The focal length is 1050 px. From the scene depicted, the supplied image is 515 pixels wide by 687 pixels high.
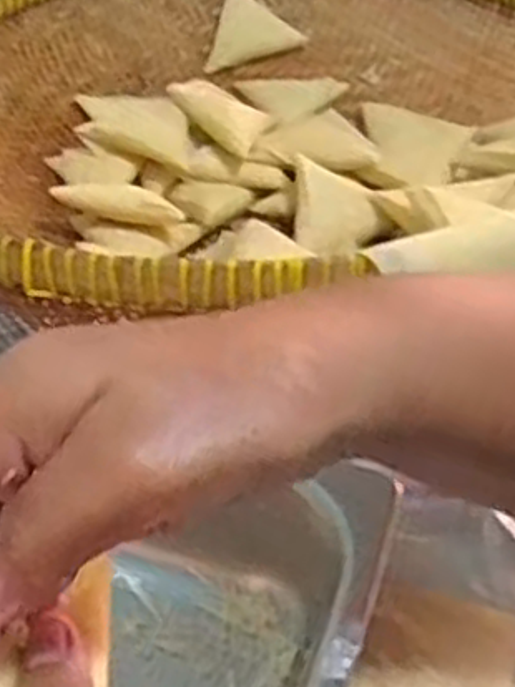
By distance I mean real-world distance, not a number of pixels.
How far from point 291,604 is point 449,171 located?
11.98 inches

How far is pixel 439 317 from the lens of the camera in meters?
0.26

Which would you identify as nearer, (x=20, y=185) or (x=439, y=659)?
(x=439, y=659)

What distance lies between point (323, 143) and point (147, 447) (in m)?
0.45

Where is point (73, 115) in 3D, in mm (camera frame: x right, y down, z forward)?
(-129, -161, 718)

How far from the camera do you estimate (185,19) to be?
0.78 meters

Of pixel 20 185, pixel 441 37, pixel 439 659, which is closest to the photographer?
pixel 439 659

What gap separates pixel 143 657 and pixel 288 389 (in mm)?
213

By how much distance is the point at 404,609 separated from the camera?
1.339 feet

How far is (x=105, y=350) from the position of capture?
0.763ft

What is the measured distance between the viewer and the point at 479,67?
0.73m

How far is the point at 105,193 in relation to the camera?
60.7 centimetres

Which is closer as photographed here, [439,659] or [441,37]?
[439,659]

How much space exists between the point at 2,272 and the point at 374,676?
0.745ft

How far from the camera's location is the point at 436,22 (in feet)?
2.46

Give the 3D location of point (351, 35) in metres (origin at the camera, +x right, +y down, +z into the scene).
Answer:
(0.069, -0.228, 0.768)

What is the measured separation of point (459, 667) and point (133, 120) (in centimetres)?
40.1

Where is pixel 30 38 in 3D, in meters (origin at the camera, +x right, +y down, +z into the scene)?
(-0.161, -0.217, 0.718)

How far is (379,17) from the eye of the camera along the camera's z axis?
76.3 cm

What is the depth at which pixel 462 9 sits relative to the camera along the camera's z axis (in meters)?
0.74

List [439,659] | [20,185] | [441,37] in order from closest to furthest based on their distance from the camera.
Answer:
[439,659]
[20,185]
[441,37]

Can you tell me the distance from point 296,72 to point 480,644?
486 millimetres
